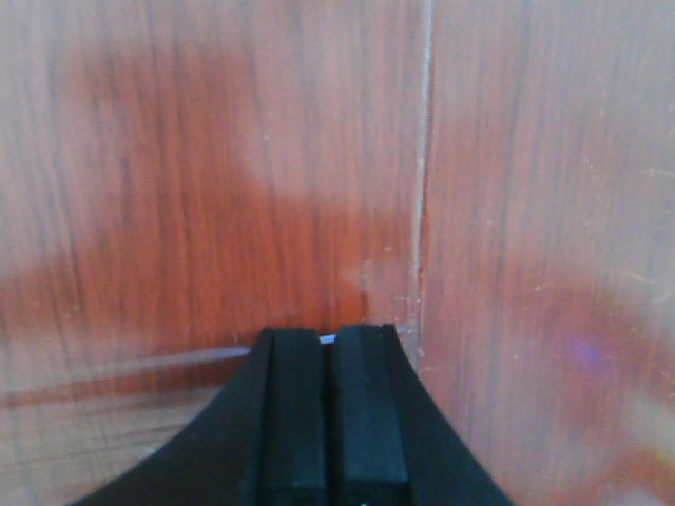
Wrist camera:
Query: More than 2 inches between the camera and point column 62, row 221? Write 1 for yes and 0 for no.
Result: 1
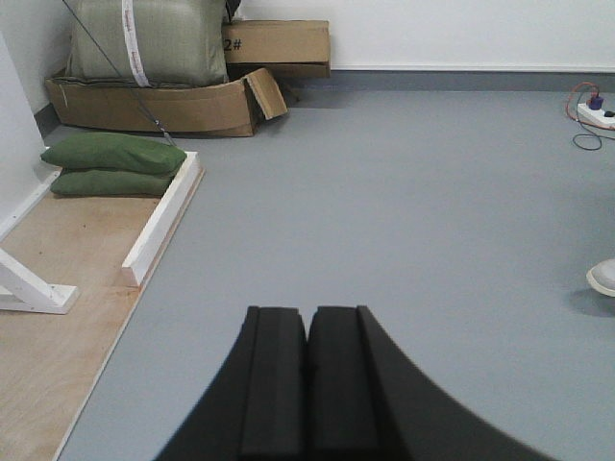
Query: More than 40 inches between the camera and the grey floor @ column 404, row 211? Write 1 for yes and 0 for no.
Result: 1
